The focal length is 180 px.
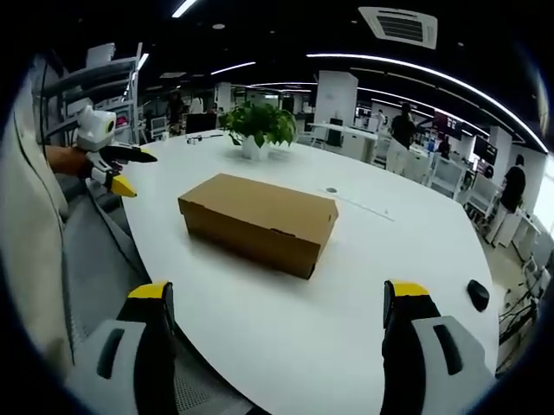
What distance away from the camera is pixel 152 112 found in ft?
15.010

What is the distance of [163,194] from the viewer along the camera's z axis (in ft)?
1.763

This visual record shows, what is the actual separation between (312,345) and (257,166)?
2.374ft

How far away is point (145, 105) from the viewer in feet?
14.179

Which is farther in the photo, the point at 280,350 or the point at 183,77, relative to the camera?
the point at 183,77

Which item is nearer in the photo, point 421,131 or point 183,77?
point 421,131

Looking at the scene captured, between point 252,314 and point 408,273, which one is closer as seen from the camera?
point 252,314

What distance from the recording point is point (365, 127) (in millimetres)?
4814

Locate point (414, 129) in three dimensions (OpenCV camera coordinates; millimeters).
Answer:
(1972, -1088, 1935)

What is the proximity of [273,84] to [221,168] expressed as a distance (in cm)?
610.9

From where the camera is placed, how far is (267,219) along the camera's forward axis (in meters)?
0.303

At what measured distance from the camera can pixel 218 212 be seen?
0.312 metres

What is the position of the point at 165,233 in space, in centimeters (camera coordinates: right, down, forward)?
(-26.8, 7.1, 37.3)

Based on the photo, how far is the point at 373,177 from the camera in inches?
32.08

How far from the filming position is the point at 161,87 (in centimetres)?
441.1

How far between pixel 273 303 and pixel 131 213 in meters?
0.485

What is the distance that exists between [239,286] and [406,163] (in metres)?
2.938

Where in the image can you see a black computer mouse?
[478, 293]
